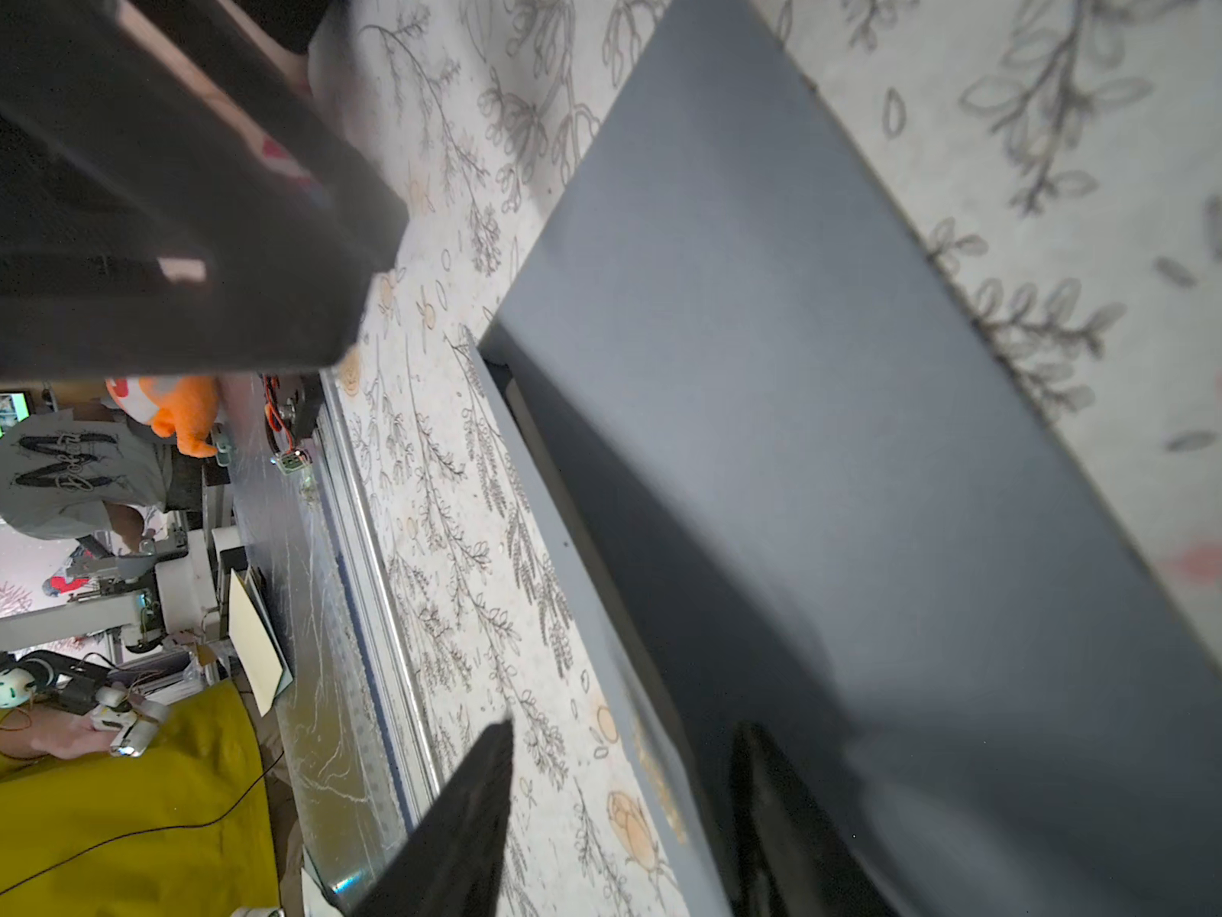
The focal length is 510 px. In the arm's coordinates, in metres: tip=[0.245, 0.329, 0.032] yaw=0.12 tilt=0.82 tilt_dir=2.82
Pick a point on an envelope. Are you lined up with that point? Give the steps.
Envelope: at (846, 356)
Where the gripper would land if lowered vertically: (700, 696)
Offset right in the image: about 0.028 m
Offset up in the image: about 0.067 m
Image right, in the arm's axes = (cos(yaw), sin(yaw)) = (cos(0.12), sin(0.12)) = (0.993, 0.120)
Image up, in the arm's axes = (-sin(yaw), cos(yaw)) = (-0.120, 0.993)
Move = offset right * image right + offset up * image up = 0.028 * (0.993, 0.120) + 0.067 * (-0.120, 0.993) = (0.020, 0.070) m
Goal = tip + move = (0.245, 0.329) + (0.020, 0.070) = (0.265, 0.399) m
Length of the move = sqrt(0.020^2 + 0.070^2) = 0.073 m
Lined up (within 0.02 m)? 0.073 >= 0.02, so no
